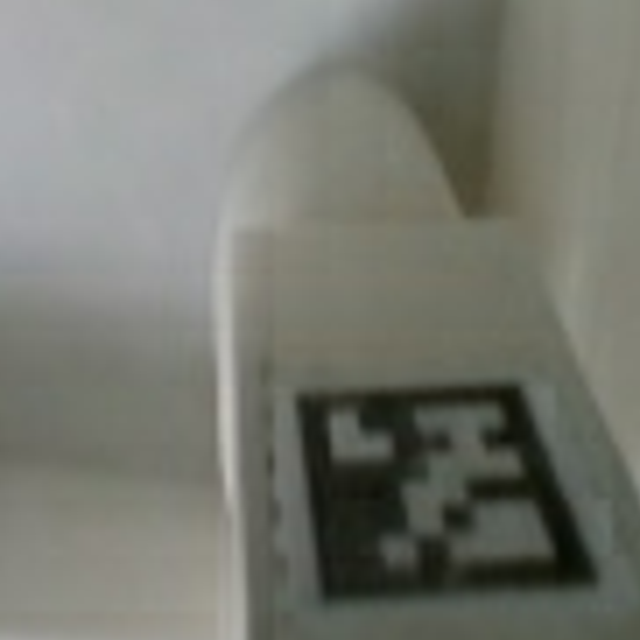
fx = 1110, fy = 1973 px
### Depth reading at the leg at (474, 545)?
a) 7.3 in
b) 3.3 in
b) 3.3 in

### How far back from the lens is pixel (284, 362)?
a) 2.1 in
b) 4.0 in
b) 4.0 in

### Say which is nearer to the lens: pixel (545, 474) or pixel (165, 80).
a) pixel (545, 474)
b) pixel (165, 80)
a) pixel (545, 474)

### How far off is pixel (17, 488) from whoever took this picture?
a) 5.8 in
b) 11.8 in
a) 5.8 in

